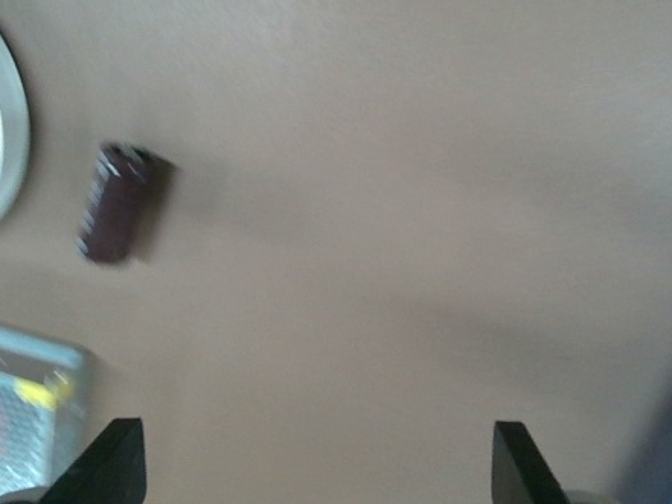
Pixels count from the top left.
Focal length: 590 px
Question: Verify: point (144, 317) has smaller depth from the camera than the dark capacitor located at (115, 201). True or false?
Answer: false

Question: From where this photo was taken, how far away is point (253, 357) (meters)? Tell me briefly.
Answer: The distance between the lens and point (253, 357) is 0.353 m.

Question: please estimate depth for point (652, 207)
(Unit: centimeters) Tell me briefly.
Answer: The distance between the lens and point (652, 207) is 29.6 cm.

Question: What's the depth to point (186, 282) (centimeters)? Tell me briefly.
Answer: Along the camera's viewing axis, point (186, 282) is 34.5 cm out.

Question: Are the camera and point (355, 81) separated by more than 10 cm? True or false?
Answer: true

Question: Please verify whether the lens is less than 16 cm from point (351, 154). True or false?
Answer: false

